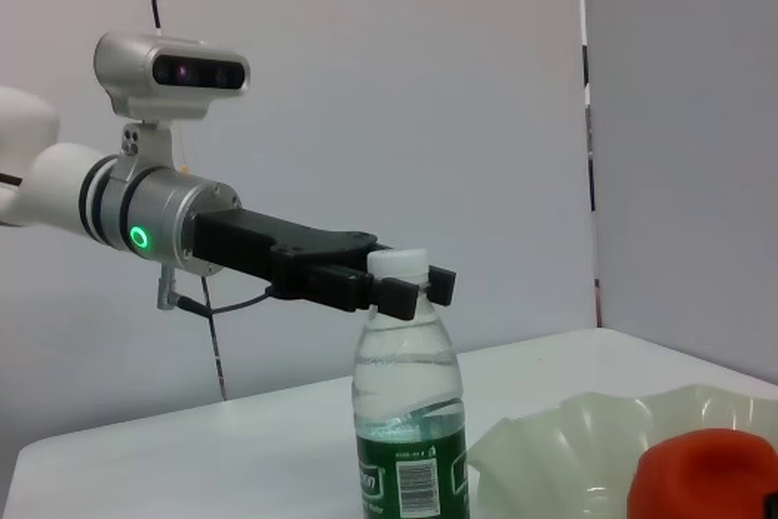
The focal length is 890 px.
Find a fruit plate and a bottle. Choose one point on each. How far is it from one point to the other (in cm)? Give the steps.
Fruit plate: at (557, 467), depth ≈ 54.9 cm
Bottle: at (406, 384), depth ≈ 45.8 cm
Difference across the image ≈ 11.1 cm
Depth difference = 54.9 - 45.8 = 9.1 cm
Straight-line distance = √(difference across the image² + depth difference²) = √(11.1² + 9.1²) = 14.4 cm
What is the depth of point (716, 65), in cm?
72.0
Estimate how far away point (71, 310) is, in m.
0.843
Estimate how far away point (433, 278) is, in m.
0.468
